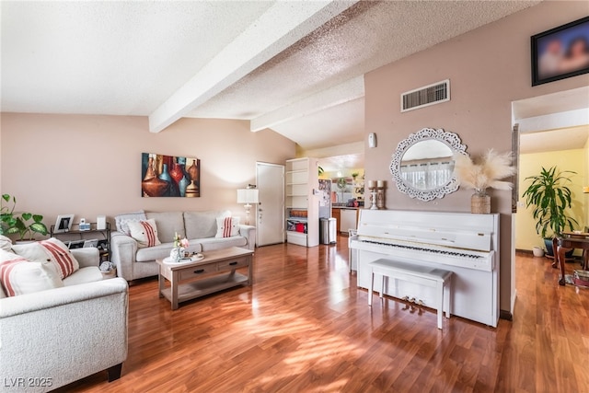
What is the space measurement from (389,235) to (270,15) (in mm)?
2421

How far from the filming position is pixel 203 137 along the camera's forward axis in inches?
203

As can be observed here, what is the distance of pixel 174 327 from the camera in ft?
7.61

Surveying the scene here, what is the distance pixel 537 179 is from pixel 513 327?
12.4ft

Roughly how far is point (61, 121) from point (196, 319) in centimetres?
357

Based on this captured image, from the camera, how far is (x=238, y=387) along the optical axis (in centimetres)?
159

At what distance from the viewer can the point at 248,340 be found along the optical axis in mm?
2113

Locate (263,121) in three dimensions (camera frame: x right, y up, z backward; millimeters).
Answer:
(-656, 1585, -5430)

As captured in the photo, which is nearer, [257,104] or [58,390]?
[58,390]

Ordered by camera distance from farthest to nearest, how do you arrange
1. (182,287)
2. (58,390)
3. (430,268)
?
(182,287) > (430,268) > (58,390)

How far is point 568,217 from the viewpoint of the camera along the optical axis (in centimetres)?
458

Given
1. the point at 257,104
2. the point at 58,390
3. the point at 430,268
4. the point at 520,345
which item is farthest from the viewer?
the point at 257,104

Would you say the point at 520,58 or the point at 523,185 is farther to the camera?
the point at 523,185

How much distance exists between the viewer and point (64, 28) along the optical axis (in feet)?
6.17

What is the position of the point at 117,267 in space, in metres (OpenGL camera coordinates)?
(-2.32, -0.93, -3.35)

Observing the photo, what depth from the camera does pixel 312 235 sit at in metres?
5.95

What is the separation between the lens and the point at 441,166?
2762 millimetres

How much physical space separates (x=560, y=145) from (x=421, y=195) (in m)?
3.52

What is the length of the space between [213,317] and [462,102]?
10.9 feet

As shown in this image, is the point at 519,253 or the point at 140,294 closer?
the point at 140,294

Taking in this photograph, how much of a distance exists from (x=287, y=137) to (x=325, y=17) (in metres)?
4.89

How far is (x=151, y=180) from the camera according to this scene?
4.52 meters

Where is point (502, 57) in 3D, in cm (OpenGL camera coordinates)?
(194, 130, -238)
